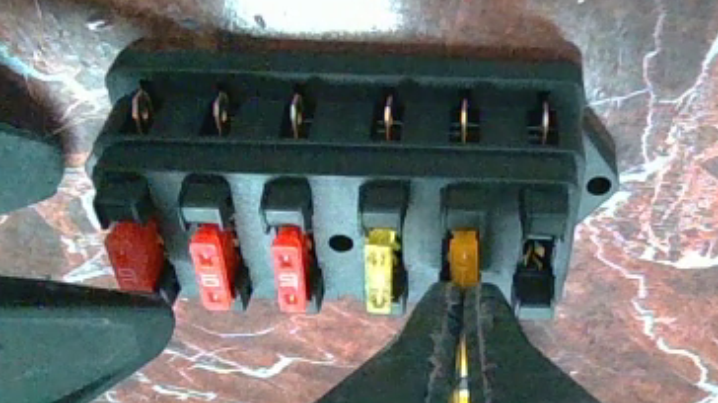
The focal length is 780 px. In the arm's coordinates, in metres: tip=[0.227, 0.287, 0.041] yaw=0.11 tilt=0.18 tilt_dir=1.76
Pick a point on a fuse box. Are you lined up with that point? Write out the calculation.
Fuse box: pixel (298, 176)
Spot straight below the gripper: (446, 182)
Gap right in the image ≈ -0.025 m
Gap up in the image ≈ 0.024 m
Image right, in the arm's axes = (cos(yaw), sin(yaw)) = (cos(0.11), sin(0.11)) = (0.994, 0.110)
Image up, in the arm's axes = (-sin(yaw), cos(yaw)) = (-0.110, 0.994)
Move = gap right × image right + gap up × image up = -0.025 × (0.994, 0.110) + 0.024 × (-0.110, 0.994) = (-0.027, 0.021) m
New position = tip + move = (0.227, 0.287) + (-0.027, 0.021) = (0.200, 0.308) m
Length of the move = √((-0.027)² + 0.021²) = 0.034 m
Lined up (within 0.02 m)? 0.034 ≥ 0.02, so no
